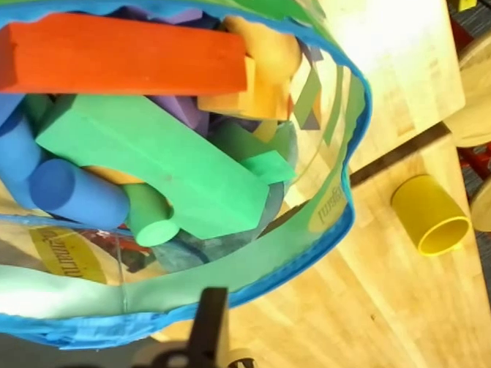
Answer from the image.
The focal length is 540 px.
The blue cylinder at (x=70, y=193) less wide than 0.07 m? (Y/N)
Y

